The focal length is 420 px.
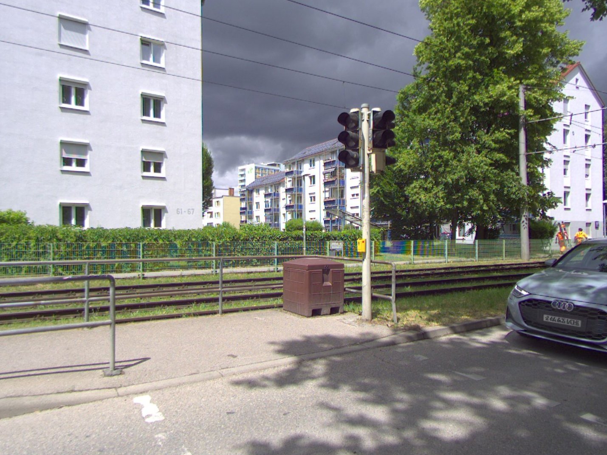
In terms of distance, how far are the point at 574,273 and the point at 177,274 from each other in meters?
10.5

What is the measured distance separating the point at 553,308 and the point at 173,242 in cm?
1252

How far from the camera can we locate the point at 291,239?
18.4 m

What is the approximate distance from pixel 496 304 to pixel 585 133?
44.7m

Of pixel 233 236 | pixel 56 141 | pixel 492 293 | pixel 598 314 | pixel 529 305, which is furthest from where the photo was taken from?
pixel 56 141

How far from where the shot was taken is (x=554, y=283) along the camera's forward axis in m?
5.88

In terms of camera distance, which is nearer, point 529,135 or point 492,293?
point 492,293

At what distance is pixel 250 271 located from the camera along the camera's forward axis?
1468 cm

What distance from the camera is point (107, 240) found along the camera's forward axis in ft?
45.2

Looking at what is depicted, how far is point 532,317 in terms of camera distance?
6.10 m

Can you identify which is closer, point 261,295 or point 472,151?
point 261,295

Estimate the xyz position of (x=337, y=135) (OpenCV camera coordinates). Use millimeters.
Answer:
(497, -1318, 6325)

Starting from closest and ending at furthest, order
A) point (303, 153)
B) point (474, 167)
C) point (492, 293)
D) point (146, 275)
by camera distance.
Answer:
point (492, 293) < point (146, 275) < point (474, 167) < point (303, 153)

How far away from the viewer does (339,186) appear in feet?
208

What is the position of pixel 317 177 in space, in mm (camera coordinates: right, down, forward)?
(2183, -7669, 67162)

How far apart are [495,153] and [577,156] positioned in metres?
23.3

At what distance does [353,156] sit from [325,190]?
59.7m

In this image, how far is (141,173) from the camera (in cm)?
2062

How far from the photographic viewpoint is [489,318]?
22.9 feet

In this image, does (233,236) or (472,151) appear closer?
(233,236)

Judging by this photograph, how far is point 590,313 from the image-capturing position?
5.51 meters

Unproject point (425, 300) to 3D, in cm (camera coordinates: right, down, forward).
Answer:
(228, 133, 810)

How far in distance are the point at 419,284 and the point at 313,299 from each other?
6695 mm
